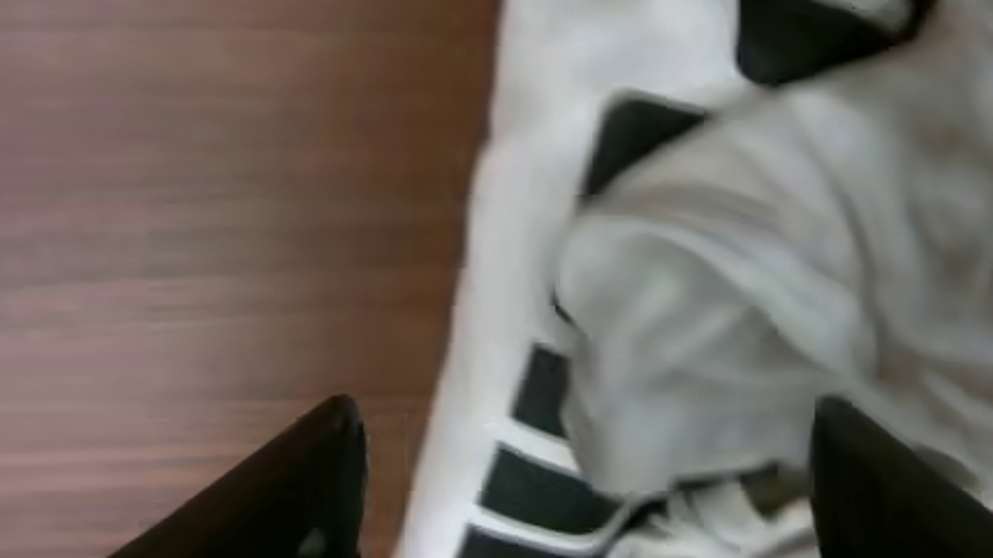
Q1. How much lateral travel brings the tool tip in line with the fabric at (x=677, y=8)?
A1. Should be 1.8 cm right.

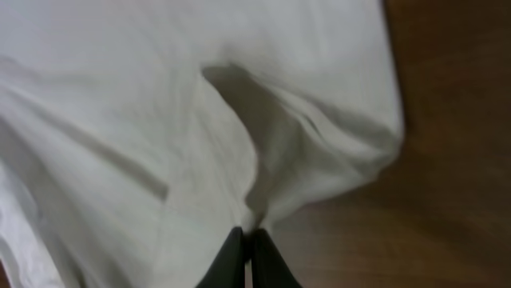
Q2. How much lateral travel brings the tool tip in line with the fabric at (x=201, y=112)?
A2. Should be 3.2 cm left.

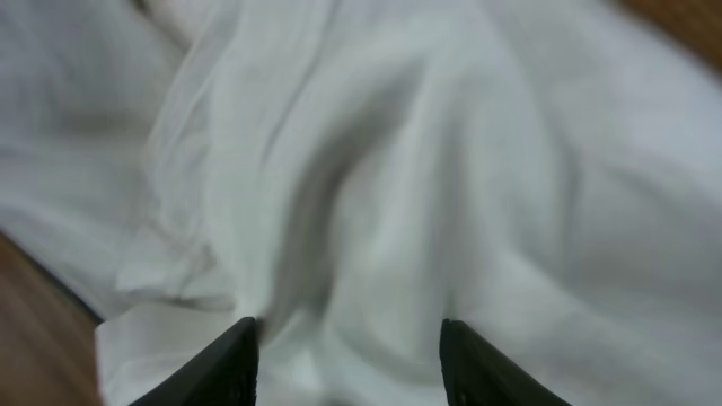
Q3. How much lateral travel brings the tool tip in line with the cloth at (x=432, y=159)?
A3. Should be 2.2 cm right.

